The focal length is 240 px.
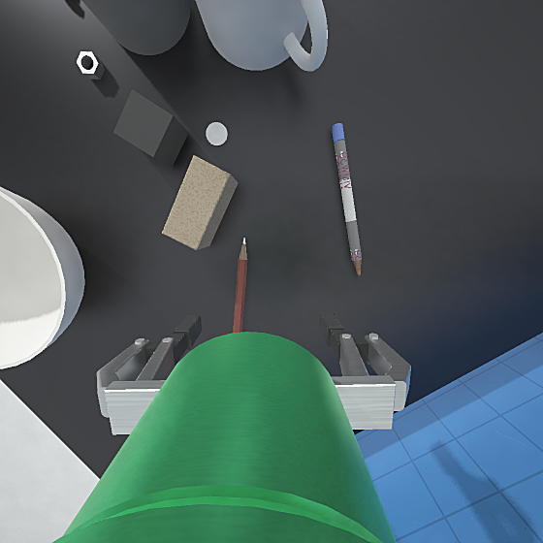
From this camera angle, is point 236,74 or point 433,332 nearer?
point 236,74

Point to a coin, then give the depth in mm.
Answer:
(216,134), 218 mm

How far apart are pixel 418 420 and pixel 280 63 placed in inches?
16.81

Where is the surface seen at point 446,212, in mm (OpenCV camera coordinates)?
(168, -56, 230)

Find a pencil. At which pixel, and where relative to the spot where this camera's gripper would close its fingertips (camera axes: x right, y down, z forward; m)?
[240, 290], offset (-0.022, -0.018, 0.066)

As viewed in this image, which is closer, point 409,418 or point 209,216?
point 209,216

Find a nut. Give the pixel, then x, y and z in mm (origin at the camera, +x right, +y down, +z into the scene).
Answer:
(85, 63), at (-160, -179, 207)

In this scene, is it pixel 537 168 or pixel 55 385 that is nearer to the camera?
pixel 537 168

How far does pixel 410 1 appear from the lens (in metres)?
0.20

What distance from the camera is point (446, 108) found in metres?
0.21

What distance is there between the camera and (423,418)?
30.9 centimetres

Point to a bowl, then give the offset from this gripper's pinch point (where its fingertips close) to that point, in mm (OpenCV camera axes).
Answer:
(34, 279), offset (-233, -28, 72)

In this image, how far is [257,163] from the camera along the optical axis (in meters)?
0.22

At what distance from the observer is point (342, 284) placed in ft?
0.81

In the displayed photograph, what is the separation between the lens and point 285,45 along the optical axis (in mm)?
185

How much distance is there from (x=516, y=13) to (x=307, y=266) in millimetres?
270

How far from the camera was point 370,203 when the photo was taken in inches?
9.03

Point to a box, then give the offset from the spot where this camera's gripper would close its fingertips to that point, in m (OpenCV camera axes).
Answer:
[200,205], offset (-0.049, -0.089, 0.019)

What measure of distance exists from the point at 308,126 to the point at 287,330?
0.649 ft

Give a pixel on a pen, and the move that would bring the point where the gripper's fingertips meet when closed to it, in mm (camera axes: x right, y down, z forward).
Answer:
[347, 195], offset (77, -106, 47)

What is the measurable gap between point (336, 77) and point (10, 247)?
349mm

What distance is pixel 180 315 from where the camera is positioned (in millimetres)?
254

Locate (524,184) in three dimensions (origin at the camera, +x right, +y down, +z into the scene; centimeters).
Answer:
(23.6, -8.1, 22.4)
